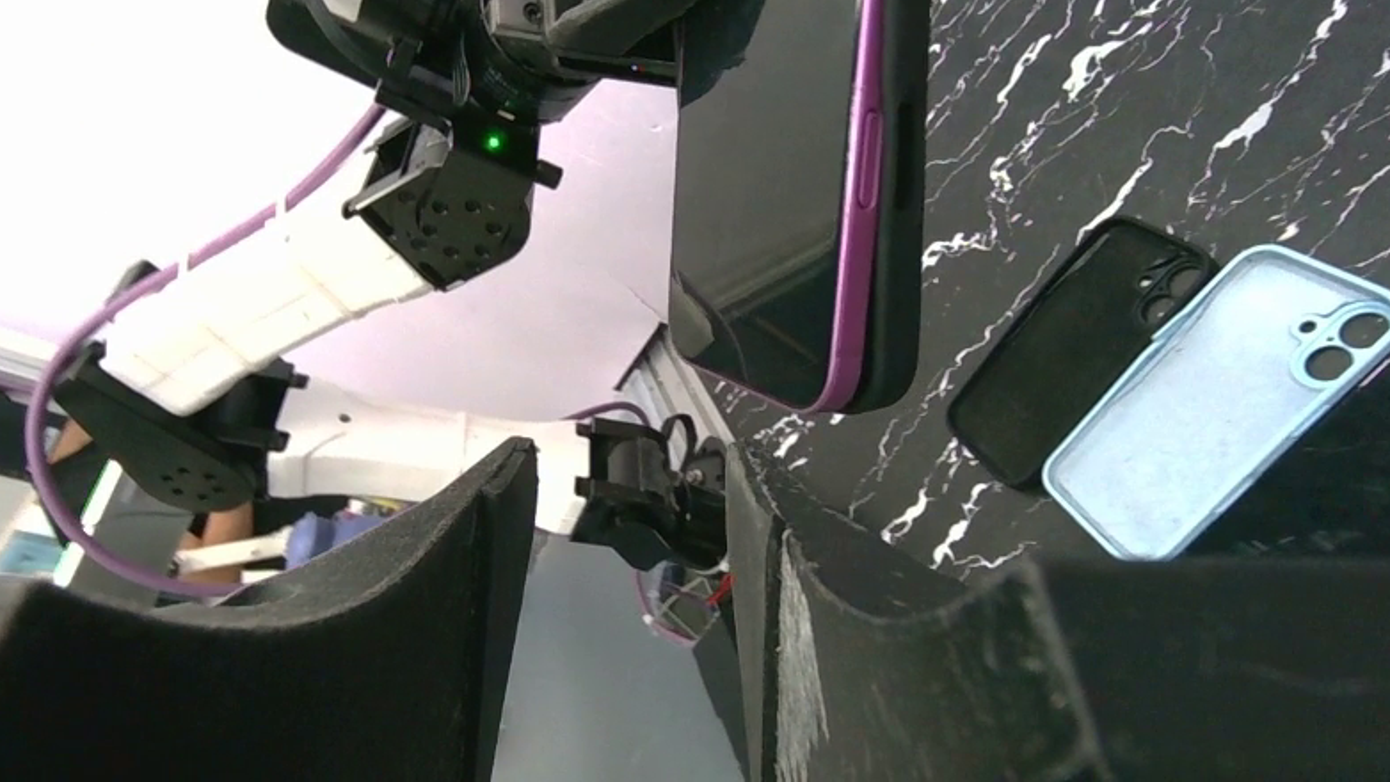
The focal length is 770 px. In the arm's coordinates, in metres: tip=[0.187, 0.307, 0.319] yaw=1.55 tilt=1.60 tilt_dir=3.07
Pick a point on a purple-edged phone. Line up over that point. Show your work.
Purple-edged phone: pixel (790, 93)
Where the gripper would land: (1305, 731)
Offset right in the picture: about 0.056 m (measured in the arm's xy plane; from this camera angle, the point appears left of the landing spot)
Offset up in the picture: about 0.057 m
Picture right, in the arm's axes = (cos(yaw), sin(yaw)) = (cos(1.55), sin(1.55)) = (0.021, 1.000)
Picture up, in the arm's axes = (-sin(yaw), cos(yaw)) = (-1.000, 0.021)
Move = offset right * picture right + offset up * picture up = 0.056 * (0.021, 1.000) + 0.057 * (-1.000, 0.021) = (-0.056, 0.057) m
Goal = tip + move = (0.187, 0.307) + (-0.056, 0.057) = (0.131, 0.364) m
Distance to move = sqrt((-0.056)^2 + 0.057^2) = 0.080 m
Already lined up (within 0.02 m)? 0.080 >= 0.02, so no
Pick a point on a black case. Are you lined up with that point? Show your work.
Black case: pixel (1078, 336)
Where the gripper would land: (1305, 731)
Offset right in the picture: about -0.003 m
Offset up in the picture: about 0.202 m
Picture right, in the arm's axes = (cos(yaw), sin(yaw)) = (cos(1.55), sin(1.55)) = (0.021, 1.000)
Picture up, in the arm's axes = (-sin(yaw), cos(yaw)) = (-1.000, 0.021)
Move = offset right * picture right + offset up * picture up = -0.003 * (0.021, 1.000) + 0.202 * (-1.000, 0.021) = (-0.202, 0.001) m
Goal = tip + move = (0.187, 0.307) + (-0.202, 0.001) = (-0.015, 0.308) m
Distance to move = sqrt((-0.202)^2 + 0.001^2) = 0.202 m
Lined up (within 0.02 m)? 0.202 >= 0.02, so no
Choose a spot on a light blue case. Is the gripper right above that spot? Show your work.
Light blue case: pixel (1218, 398)
Where the gripper would land: (1305, 731)
Offset right in the picture: about 0.037 m (measured in the arm's xy plane; from this camera angle, the point appears left of the landing spot)
Offset up in the picture: about 0.130 m
Picture right, in the arm's axes = (cos(yaw), sin(yaw)) = (cos(1.55), sin(1.55)) = (0.021, 1.000)
Picture up, in the arm's axes = (-sin(yaw), cos(yaw)) = (-1.000, 0.021)
Move = offset right * picture right + offset up * picture up = 0.037 * (0.021, 1.000) + 0.130 * (-1.000, 0.021) = (-0.129, 0.040) m
Goal = tip + move = (0.187, 0.307) + (-0.129, 0.040) = (0.058, 0.347) m
Distance to move = sqrt((-0.129)^2 + 0.040^2) = 0.135 m
Lined up (within 0.02 m)? 0.135 >= 0.02, so no
